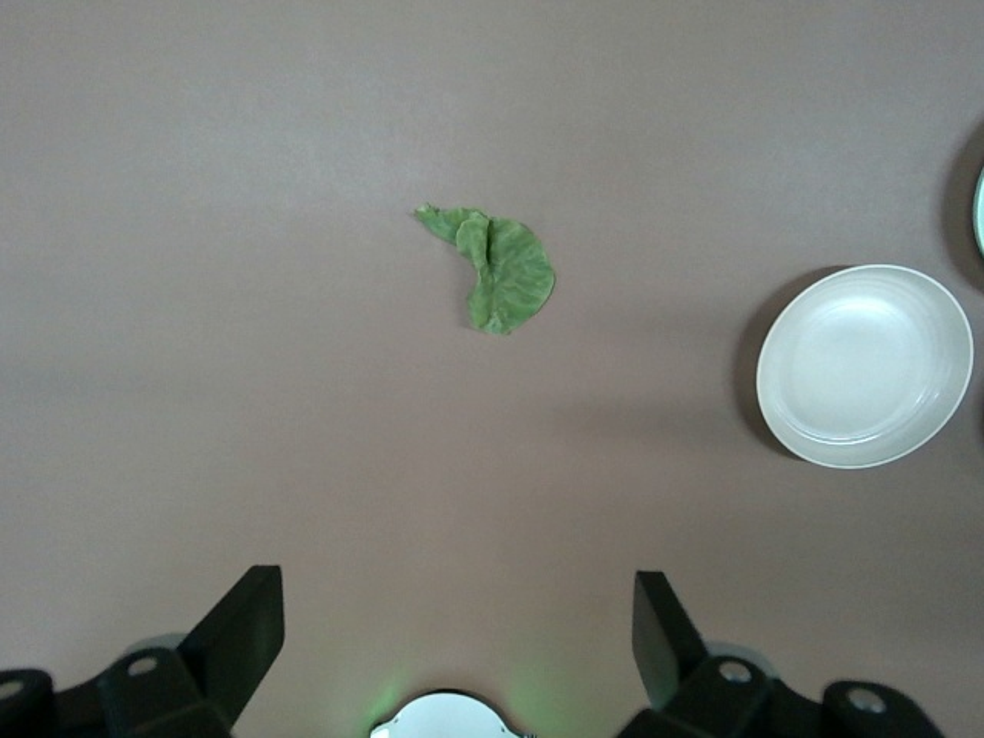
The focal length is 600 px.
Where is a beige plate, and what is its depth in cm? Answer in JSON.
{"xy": [863, 363], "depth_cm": 57.0}
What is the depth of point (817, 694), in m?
0.67
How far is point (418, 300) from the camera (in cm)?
58.3
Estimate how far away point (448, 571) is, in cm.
65.3
